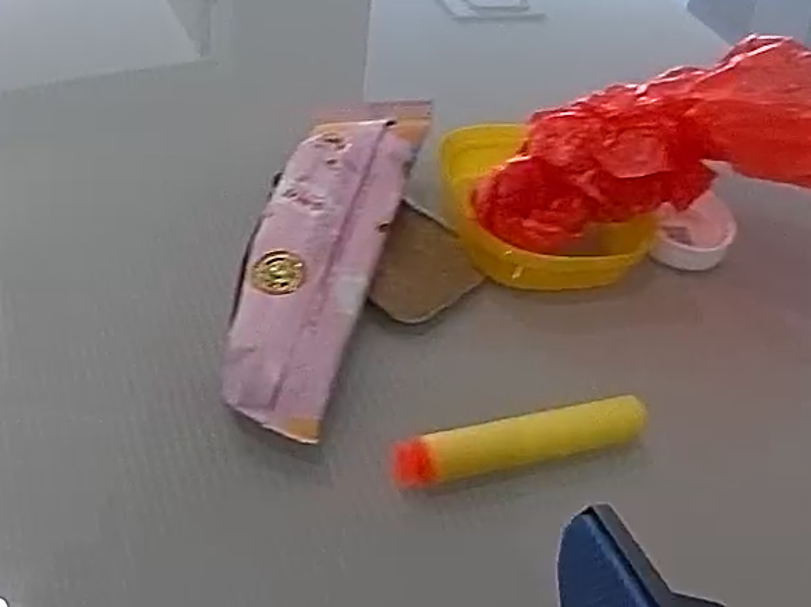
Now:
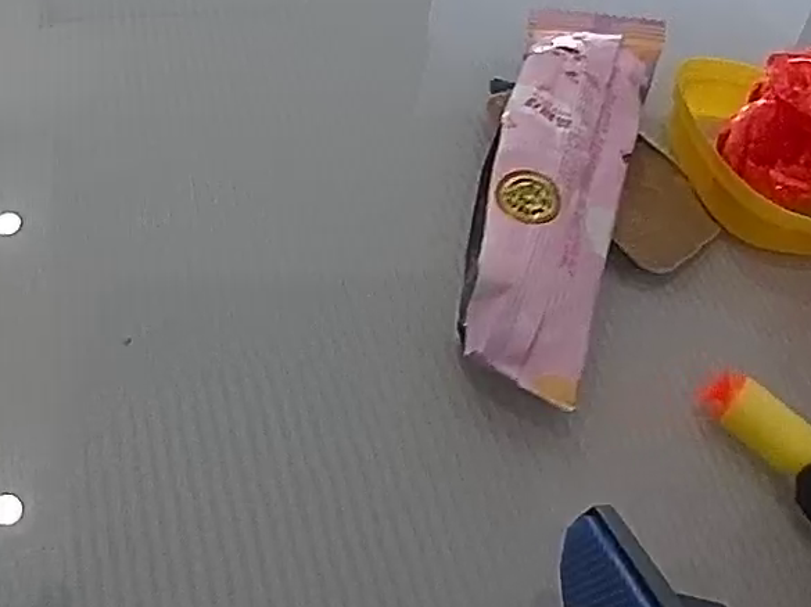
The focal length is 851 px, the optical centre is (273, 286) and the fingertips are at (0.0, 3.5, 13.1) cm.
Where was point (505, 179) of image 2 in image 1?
[260, 260]
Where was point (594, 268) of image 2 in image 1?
[340, 325]
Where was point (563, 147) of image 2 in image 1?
[313, 227]
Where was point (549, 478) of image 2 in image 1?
[321, 503]
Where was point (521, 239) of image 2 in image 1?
[268, 308]
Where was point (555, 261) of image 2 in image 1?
[298, 324]
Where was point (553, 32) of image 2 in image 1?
[326, 126]
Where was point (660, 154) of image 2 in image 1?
[428, 218]
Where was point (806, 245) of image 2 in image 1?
[571, 281]
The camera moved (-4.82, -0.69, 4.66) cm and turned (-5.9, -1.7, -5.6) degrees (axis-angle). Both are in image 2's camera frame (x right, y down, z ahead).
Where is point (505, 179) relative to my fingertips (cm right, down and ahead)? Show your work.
Match in image 1: (260, 260)
Lens distortion: small
With the camera's turn undone = (260, 260) rotated by (5.9, 1.7, 5.6) degrees = (292, 172)
Parallax in x = 292 - 505 = -213 px
Pixels from centre = 292 - 273 = 19 px
Depth = (focal length × move right - pixels from centre × move ahead) / parallax = (851 × (-4.82) - 19 × 4.66) / (-213) = (-4101.82 - 88.54) / (-213) = -4190.36 / (-213) = 19.7 cm
Right of the camera ≈ 5.5 cm
Down from the camera ≈ -2.6 cm
Offset = (right, down, depth) - fingertips = (5.5, -2.6, 19.7) - (0.0, 3.5, 13.1) = (5.5, -6.1, 6.6) cm
Between the fingers? no
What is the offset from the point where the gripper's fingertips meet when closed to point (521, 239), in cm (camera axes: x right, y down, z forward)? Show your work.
Match in image 1: (268, 308)
Lens distortion: small
With the camera's turn undone = (268, 308) rotated by (5.9, 1.7, 5.6) degrees = (295, 221)
Parallax in x = 295 - 521 = -226 px
Pixels from centre = 295 - 273 = 22 px
Depth = (focal length × move right - pixels from centre × move ahead) / parallax = (851 × (-4.82) - 22 × 4.66) / (-226) = (-4101.82 - 102.52) / (-226) = -4204.34 / (-226) = 18.6 cm
Right of the camera ≈ 5.6 cm
Down from the camera ≈ -1.1 cm
Offset = (right, down, depth) - fingertips = (5.6, -1.1, 18.6) - (0.0, 3.5, 13.1) = (5.6, -4.6, 5.5) cm
Between the fingers? no
